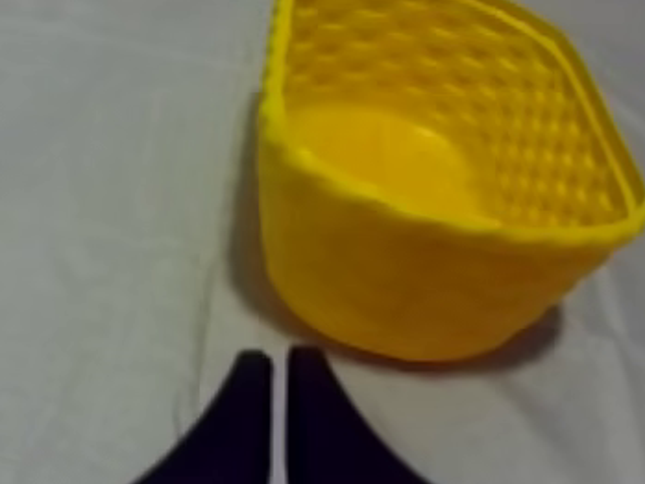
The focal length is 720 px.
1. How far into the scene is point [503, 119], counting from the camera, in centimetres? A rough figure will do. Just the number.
44
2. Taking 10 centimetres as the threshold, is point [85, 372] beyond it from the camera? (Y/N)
Y
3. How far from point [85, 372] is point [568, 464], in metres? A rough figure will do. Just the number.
0.23
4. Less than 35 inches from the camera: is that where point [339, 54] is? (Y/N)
Y
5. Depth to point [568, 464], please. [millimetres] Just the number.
323
